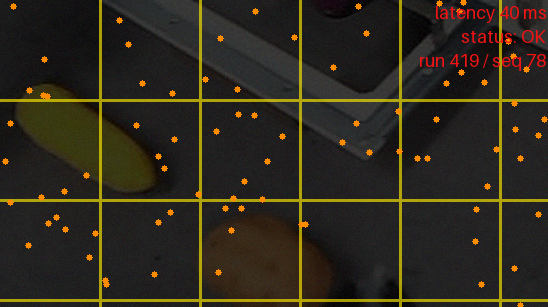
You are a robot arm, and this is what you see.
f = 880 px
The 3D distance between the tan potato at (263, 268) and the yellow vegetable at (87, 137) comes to 7in.
